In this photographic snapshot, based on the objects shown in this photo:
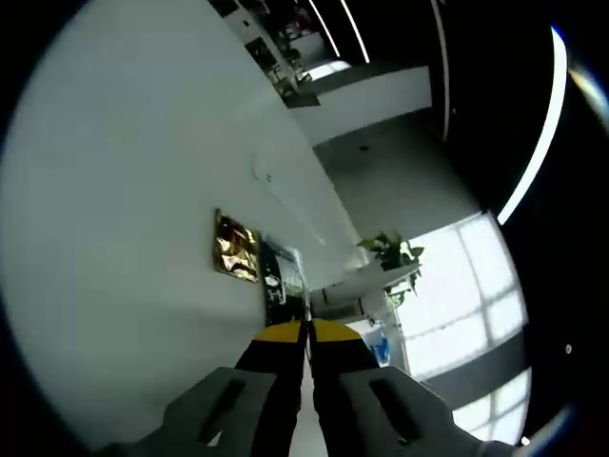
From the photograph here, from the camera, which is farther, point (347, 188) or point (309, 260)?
point (347, 188)

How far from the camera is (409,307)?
2.039 m

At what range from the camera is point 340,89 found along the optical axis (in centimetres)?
205.7

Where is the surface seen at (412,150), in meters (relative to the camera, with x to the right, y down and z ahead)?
(1.666, -1.240, 2.752)

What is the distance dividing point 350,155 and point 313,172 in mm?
2668

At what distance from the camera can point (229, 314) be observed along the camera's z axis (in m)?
0.152

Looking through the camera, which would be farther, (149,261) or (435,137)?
(435,137)

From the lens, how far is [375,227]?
2.544 m

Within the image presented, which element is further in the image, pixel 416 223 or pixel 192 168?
pixel 416 223

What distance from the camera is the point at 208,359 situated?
0.364ft

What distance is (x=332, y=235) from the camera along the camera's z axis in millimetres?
665

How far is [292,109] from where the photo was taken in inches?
88.67

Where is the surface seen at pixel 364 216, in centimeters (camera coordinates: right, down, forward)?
(76.5, -16.2, 265.8)

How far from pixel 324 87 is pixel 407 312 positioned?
3.002 meters

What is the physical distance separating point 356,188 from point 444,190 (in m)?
1.323

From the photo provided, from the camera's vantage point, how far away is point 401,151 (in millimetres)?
2818

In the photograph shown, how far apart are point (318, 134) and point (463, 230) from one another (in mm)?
2407
